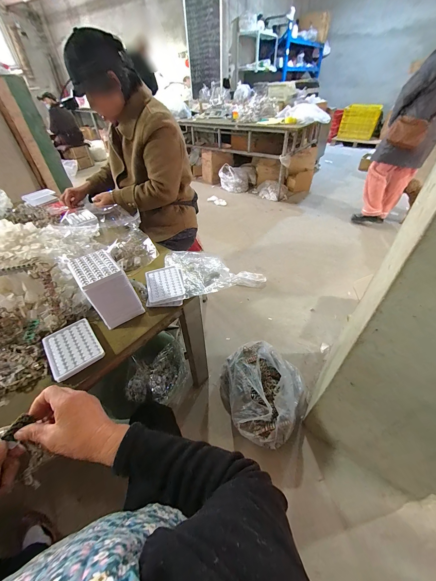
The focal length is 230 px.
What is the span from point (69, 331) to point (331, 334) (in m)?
1.323

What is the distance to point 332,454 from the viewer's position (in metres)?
0.927

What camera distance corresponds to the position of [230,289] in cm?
166.4

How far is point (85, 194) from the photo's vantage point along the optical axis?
41.98 inches

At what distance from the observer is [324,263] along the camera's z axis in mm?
1843

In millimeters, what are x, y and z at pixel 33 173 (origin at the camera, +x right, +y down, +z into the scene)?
(-1723, -1091, 2145)

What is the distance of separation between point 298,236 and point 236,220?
2.522 feet

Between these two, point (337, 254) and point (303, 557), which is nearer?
point (303, 557)

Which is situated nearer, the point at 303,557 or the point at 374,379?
the point at 374,379

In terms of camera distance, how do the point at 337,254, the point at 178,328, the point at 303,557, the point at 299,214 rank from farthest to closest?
the point at 299,214 > the point at 337,254 > the point at 178,328 > the point at 303,557

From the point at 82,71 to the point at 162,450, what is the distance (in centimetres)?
117.2

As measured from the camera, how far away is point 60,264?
24.18 inches

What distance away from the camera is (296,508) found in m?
0.845

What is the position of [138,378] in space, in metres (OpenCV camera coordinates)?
(-0.380, 0.424, 1.103)

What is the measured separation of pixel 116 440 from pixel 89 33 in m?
1.187

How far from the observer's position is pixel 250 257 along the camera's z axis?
6.679 feet

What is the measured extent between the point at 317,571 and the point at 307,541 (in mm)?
66

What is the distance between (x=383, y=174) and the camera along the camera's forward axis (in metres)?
2.200

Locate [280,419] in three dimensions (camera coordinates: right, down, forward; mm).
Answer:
(249, 514, 912)

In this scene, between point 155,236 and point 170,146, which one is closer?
point 170,146

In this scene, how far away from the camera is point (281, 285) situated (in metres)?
1.680

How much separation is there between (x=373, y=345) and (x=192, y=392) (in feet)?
2.740

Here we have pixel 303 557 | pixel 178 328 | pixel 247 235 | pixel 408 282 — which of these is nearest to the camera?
pixel 408 282
